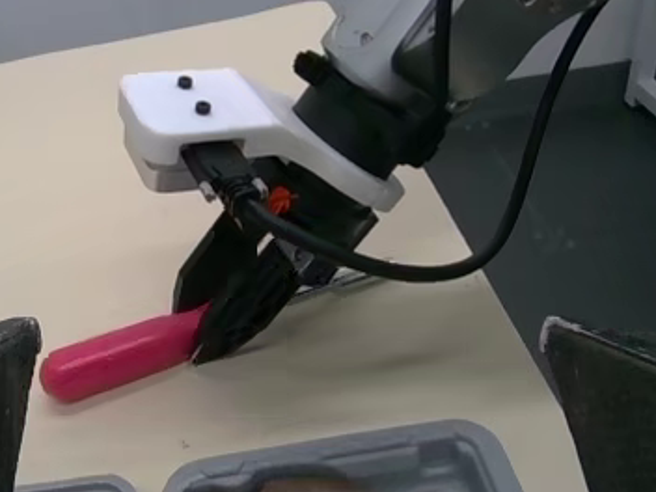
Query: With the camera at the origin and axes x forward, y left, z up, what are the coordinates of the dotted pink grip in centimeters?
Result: 31.4, 6.4, -4.2
